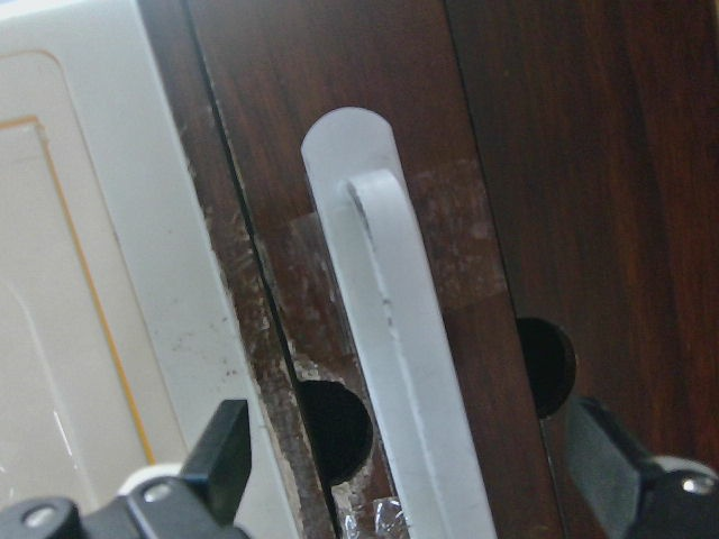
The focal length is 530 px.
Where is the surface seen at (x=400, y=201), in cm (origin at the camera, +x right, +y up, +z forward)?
(0.8, 1.7, 13.9)

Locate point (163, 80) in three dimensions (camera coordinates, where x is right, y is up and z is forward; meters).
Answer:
(-0.062, 0.057, 0.159)

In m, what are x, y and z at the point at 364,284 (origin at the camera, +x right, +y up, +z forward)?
(-0.001, -0.005, 0.166)

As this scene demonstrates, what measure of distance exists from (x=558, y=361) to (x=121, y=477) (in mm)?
155

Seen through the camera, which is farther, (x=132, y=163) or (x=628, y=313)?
(x=628, y=313)

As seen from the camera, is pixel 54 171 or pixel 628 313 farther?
pixel 628 313

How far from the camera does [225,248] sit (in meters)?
0.164

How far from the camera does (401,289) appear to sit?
0.138 meters

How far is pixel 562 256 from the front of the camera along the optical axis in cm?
18.5

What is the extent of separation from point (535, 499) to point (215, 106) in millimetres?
174

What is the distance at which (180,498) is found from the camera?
0.094 metres

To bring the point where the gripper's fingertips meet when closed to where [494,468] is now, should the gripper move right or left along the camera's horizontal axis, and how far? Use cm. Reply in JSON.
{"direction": "right", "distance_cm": 3.3}

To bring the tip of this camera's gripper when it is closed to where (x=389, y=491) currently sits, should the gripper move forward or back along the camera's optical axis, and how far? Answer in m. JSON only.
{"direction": "forward", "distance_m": 0.022}

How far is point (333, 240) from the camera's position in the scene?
0.540 feet

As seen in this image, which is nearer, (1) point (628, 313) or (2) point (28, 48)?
(2) point (28, 48)

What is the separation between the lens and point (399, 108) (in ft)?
0.553

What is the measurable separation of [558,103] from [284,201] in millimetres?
99

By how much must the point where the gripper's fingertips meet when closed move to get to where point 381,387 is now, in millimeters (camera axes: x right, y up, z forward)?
(-7, -1, 12)

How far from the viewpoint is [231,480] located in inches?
4.81

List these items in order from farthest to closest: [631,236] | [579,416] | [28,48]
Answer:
[631,236] > [28,48] > [579,416]

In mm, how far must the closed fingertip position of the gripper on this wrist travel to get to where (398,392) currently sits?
12

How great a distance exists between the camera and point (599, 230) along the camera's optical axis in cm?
18.6

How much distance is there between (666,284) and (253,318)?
14.9 cm

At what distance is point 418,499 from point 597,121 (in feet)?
0.470

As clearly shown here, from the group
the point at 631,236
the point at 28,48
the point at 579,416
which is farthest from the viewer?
the point at 631,236

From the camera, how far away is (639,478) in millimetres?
106

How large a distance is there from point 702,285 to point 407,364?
0.128 metres
